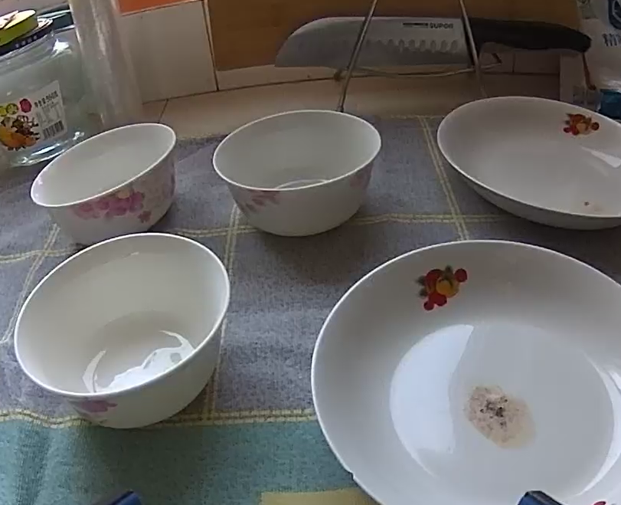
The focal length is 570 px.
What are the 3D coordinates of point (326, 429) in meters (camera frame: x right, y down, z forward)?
(0.006, 0.073, 0.228)

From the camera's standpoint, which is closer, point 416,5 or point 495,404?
point 495,404

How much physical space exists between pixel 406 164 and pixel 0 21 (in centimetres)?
41.1

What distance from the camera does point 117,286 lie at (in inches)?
12.15

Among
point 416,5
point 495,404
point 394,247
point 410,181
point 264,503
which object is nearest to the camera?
point 264,503

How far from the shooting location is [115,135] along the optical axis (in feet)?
1.415

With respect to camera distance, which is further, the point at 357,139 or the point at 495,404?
the point at 357,139

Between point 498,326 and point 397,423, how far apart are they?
0.282ft

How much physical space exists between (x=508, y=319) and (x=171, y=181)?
24.3cm

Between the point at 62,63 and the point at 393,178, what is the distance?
34.5 cm

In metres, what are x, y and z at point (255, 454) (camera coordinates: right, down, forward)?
(-0.027, 0.095, 0.257)

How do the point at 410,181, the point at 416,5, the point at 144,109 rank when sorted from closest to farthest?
the point at 410,181
the point at 416,5
the point at 144,109

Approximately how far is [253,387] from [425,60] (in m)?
0.362

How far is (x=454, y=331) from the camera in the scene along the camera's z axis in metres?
0.299

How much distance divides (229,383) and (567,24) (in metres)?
0.477

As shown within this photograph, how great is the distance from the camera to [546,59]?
1.908ft

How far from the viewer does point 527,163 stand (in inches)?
17.20

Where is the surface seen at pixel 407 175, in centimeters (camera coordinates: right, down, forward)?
(7.4, -6.1, 43.5)

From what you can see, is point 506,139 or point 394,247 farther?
point 506,139

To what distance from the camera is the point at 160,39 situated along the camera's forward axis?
0.573 metres

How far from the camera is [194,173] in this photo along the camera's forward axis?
1.492 feet

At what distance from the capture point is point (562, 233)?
36.8 centimetres

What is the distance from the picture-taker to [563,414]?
251mm
